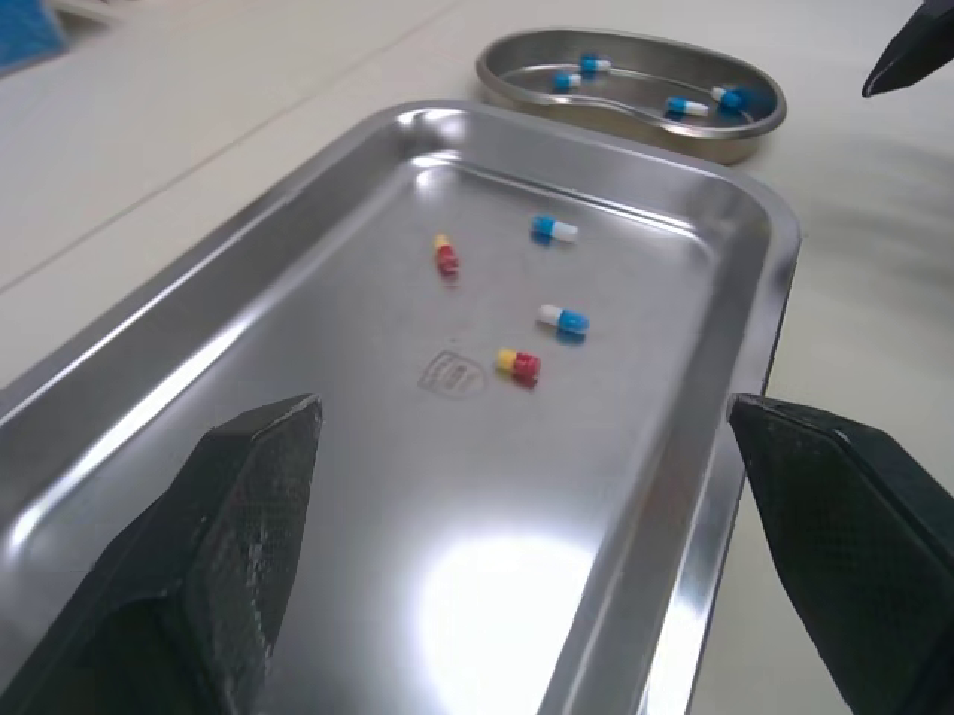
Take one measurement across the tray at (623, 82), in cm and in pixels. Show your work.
Physical span ≈ 17.5 cm
Edges: (489, 47), (779, 123)
Span in the image = √((779 - 489)² + (123 - 47)²) = 300 px
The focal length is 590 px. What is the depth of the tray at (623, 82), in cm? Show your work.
Depth = focal length · physical span / span in the image = 590 · 17.5 / 300 = 34.4 cm
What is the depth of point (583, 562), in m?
0.168
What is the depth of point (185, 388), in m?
0.204
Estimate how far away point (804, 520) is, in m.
0.080
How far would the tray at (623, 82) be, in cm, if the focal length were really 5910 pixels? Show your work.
Depth = focal length · physical span / span in the image = 5910 · 17.5 / 300 = 344.8 cm
